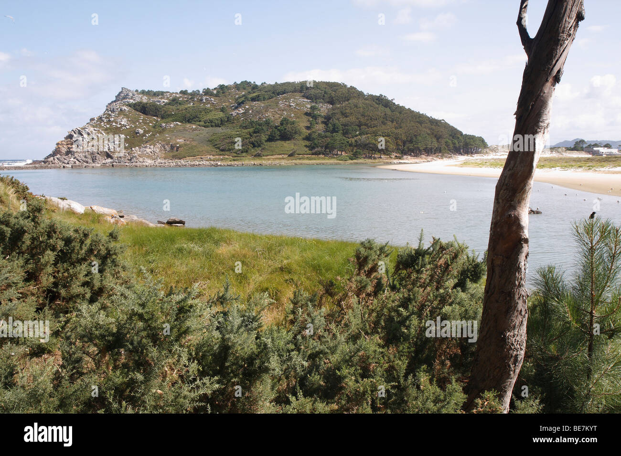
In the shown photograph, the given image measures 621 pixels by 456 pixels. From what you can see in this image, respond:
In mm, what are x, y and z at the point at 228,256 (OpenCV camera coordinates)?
(-1929, 680, 7699)

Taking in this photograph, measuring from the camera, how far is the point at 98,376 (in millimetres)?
2205

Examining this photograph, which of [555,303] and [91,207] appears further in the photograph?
[91,207]

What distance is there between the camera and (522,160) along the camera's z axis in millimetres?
1957

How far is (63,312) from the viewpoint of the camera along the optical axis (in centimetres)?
402

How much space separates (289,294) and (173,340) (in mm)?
3658

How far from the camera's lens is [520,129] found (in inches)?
79.6

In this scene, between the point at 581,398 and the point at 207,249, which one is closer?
the point at 581,398

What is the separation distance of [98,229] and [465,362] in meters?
9.61

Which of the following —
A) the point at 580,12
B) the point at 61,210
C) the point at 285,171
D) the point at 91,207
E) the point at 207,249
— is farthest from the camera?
the point at 285,171

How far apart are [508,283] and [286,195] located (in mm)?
24550

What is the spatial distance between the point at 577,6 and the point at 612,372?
2.29 m

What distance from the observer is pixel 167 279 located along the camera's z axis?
6223mm

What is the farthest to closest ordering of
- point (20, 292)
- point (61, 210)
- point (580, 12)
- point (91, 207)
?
point (91, 207) > point (61, 210) > point (20, 292) > point (580, 12)

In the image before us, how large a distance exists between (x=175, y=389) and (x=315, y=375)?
3.22 ft

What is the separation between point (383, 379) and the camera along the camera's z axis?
2320 mm

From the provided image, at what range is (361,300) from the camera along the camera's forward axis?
410cm

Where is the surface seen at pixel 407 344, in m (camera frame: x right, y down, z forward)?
(0.84, 1.00, 2.81)

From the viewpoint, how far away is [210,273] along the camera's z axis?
21.8 ft

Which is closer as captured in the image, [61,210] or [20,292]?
[20,292]

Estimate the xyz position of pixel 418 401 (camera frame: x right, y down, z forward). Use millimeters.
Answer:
(701, 1124, 2117)

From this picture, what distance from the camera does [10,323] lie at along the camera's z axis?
2.78m

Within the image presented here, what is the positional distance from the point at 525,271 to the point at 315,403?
164 centimetres
